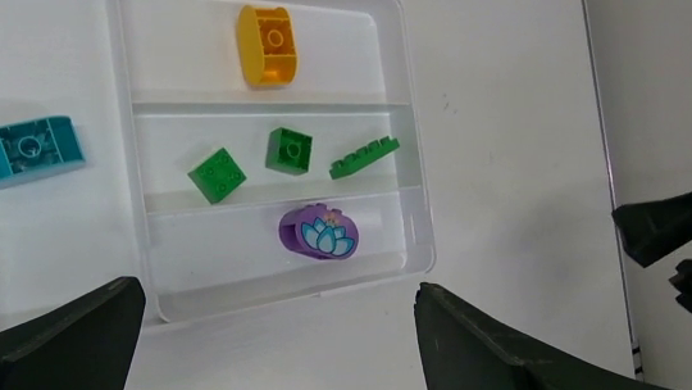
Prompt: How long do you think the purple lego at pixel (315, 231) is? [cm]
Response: At full length, the purple lego at pixel (315, 231) measures close to 6.8 cm.

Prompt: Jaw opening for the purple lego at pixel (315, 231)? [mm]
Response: The purple lego at pixel (315, 231) is approximately 45 mm in width.

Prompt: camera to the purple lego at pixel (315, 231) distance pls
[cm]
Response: Relative to the camera, the purple lego at pixel (315, 231) sits at a depth of 42.0 cm.

